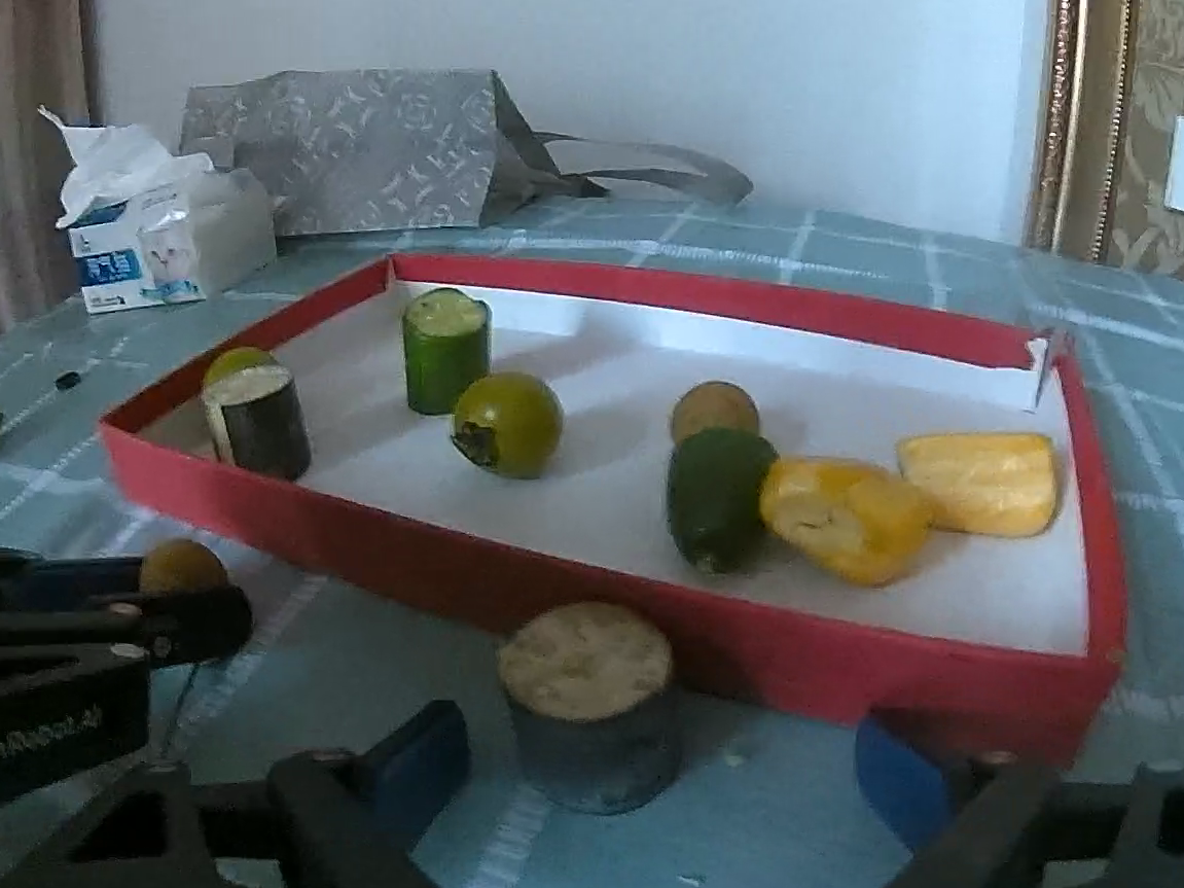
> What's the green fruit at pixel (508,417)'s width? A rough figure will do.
0.03 m.
